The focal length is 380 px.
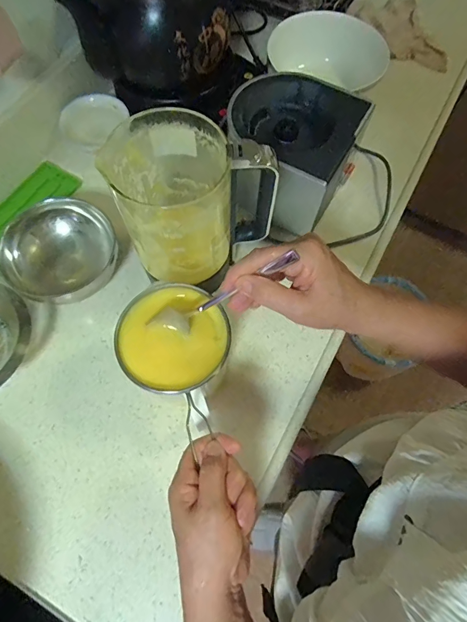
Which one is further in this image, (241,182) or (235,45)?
(235,45)

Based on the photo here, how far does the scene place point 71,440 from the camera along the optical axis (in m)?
0.488

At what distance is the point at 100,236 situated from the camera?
55.5cm

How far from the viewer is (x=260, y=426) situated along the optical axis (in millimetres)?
489

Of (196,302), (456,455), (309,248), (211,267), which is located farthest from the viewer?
(211,267)

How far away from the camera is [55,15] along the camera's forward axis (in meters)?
0.547

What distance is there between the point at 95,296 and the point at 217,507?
354mm

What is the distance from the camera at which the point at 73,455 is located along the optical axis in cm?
48.2

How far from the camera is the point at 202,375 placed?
1.339 feet

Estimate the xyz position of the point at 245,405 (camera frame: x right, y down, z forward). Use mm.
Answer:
(16, 124, 499)

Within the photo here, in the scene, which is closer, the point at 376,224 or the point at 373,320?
the point at 373,320

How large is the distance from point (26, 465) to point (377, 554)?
41.9cm

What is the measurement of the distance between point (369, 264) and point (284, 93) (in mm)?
276

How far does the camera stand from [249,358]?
0.528 metres

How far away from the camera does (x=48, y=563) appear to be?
437mm

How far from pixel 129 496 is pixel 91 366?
176 millimetres

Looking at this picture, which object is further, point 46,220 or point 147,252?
point 46,220

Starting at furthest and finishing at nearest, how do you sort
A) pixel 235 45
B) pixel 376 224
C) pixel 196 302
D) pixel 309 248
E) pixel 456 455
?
pixel 235 45, pixel 376 224, pixel 196 302, pixel 309 248, pixel 456 455

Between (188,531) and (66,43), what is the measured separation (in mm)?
681

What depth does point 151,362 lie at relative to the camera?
0.396m

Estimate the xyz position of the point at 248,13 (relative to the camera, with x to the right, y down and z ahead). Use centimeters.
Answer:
(3.2, -64.3, 81.9)

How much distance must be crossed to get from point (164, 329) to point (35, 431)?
24.3cm

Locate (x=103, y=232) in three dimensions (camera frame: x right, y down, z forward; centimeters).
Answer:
(-18.9, -11.4, 55.2)
